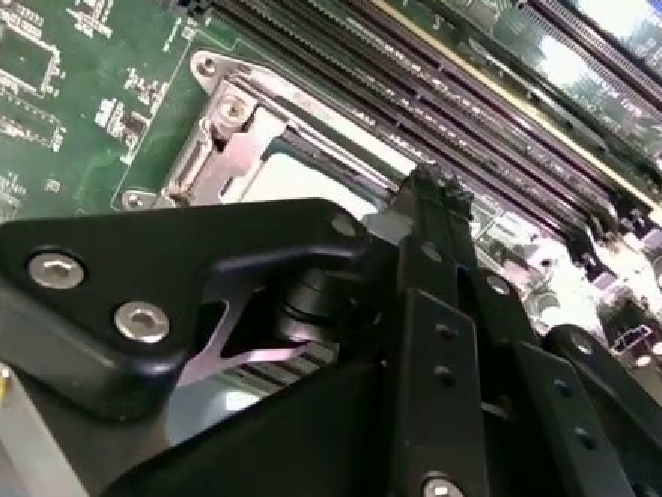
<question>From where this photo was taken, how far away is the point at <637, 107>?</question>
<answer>Approx. 16.4 cm</answer>
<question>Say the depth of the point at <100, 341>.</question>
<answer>Approx. 7.0 cm</answer>
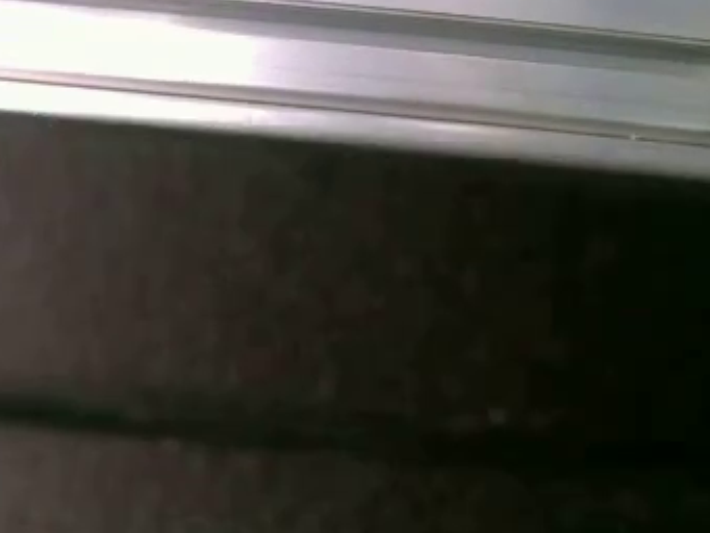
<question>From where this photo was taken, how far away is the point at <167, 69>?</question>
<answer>Approx. 21.4 cm</answer>
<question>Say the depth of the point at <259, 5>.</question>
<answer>Approx. 21.2 cm</answer>
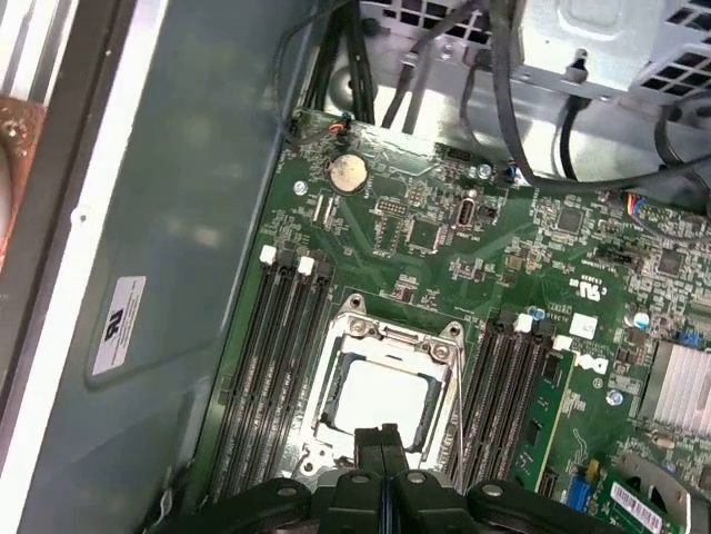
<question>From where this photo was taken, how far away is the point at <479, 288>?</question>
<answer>Approx. 23.9 cm</answer>
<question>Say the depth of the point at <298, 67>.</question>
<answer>Approx. 23.9 cm</answer>
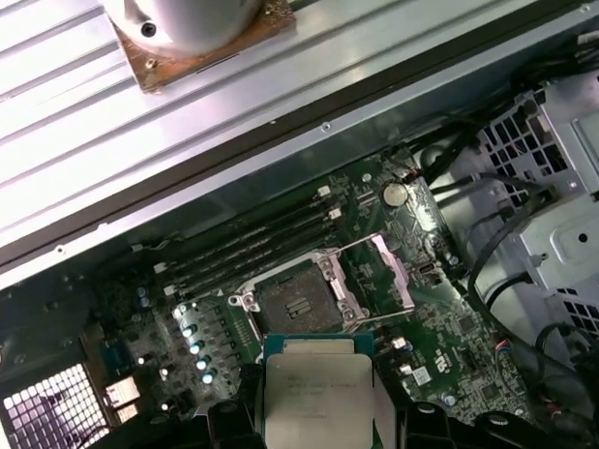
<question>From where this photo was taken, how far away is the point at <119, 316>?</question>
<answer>Approx. 32.1 cm</answer>
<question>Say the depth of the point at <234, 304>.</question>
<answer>Approx. 32.0 cm</answer>
